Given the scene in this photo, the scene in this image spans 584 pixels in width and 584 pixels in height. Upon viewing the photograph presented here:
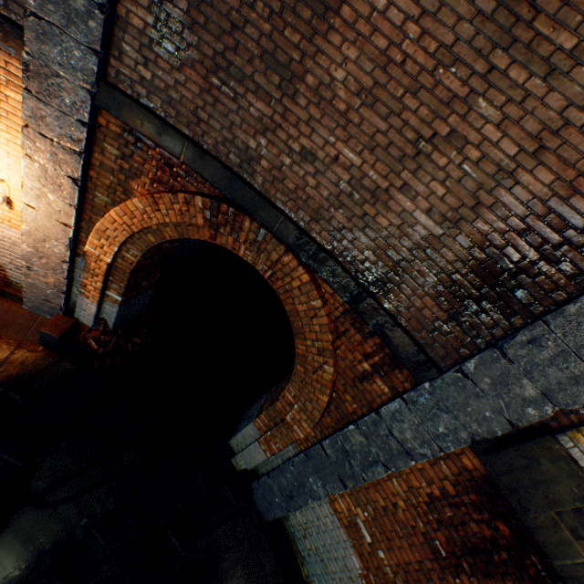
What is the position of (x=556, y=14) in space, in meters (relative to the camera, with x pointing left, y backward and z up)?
(-1.85, -2.04, 1.94)

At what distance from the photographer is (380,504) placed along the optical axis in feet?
12.6

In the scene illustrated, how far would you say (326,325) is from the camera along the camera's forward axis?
3648 mm

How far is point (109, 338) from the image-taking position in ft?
19.3

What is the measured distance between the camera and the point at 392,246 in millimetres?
3092

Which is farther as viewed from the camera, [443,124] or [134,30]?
[134,30]

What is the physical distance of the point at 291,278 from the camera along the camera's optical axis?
3688 millimetres

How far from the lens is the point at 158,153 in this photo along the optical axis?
360 cm

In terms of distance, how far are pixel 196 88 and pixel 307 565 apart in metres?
7.03

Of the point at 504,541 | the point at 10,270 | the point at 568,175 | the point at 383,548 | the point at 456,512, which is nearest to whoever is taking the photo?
the point at 568,175

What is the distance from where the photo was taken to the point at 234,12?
8.88 ft

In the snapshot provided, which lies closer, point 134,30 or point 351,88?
point 351,88

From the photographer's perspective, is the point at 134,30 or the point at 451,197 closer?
the point at 451,197

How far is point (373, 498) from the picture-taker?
12.8ft

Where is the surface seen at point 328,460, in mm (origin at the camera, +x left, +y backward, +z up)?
(-503, -4078, -2351)

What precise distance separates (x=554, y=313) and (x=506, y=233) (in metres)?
0.75

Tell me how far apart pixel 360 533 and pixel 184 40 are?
6.30 metres

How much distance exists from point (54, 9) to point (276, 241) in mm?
2974

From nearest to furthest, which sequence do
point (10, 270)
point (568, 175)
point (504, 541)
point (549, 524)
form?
1. point (568, 175)
2. point (549, 524)
3. point (504, 541)
4. point (10, 270)

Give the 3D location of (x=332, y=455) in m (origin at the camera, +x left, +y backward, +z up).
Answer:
(-0.56, -4.01, -2.25)

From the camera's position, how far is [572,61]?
81.6 inches

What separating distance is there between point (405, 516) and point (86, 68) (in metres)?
6.17

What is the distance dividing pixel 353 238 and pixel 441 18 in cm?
190
